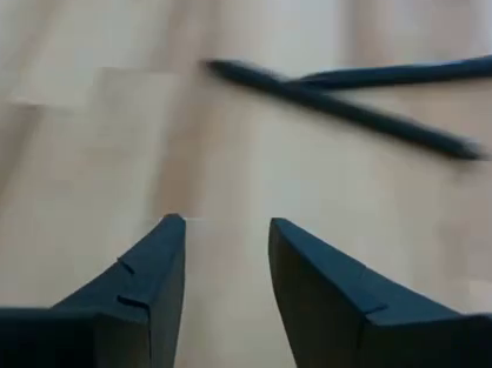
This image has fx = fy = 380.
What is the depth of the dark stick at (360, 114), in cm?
19.3
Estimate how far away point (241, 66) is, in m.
0.213
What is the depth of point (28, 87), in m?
0.214
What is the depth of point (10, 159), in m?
0.191
